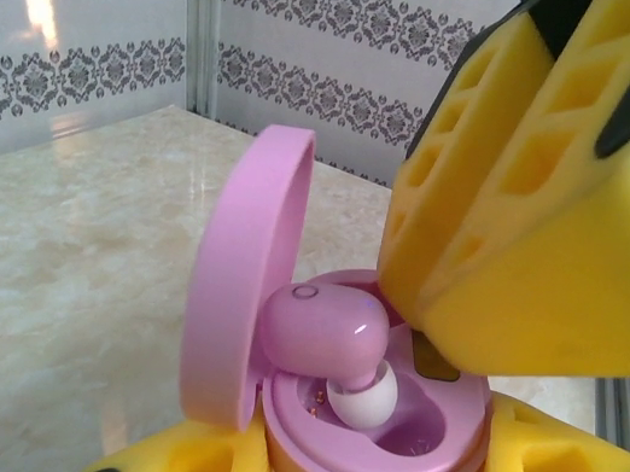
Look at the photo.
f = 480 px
Question: gripper aperture needed for the seated earbud at (324, 330)?
Answer: about 0.6 inches

Question: How long is the seated earbud at (324, 330)?
Answer: about 1.1 inches

Question: What depth would a depth sensor at the camera report for the seated earbud at (324, 330)?
Answer: about 3.0 inches

